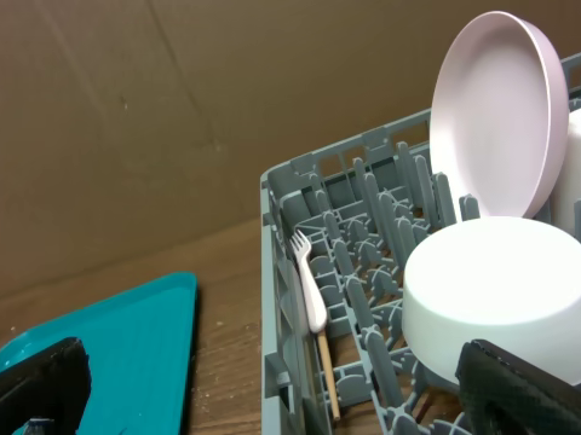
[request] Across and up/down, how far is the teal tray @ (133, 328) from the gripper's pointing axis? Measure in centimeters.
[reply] The alignment correction needed for the teal tray @ (133, 328) in gripper coordinates is 17.6 centimeters left and 25.7 centimeters down.
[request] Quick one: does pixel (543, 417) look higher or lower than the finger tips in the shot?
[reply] Pixel (543, 417) is lower in the shot.
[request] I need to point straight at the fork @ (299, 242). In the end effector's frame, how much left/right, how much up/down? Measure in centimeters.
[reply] The in-plane displacement from the gripper axis to the fork @ (299, 242) amounts to 2.7 centimeters right and 14.1 centimeters down.
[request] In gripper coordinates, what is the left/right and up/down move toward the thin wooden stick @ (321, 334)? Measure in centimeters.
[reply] Move the gripper 3.8 centimeters right and 15.3 centimeters down.
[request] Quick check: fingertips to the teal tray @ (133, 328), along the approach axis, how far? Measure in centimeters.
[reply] Close to 31.1 centimeters.
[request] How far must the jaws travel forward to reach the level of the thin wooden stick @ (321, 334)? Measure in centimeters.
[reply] It's 18.3 centimeters.
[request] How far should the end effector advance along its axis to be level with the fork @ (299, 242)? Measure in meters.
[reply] It's 0.321 meters.
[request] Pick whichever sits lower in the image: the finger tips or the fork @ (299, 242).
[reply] The finger tips are lower in the image.
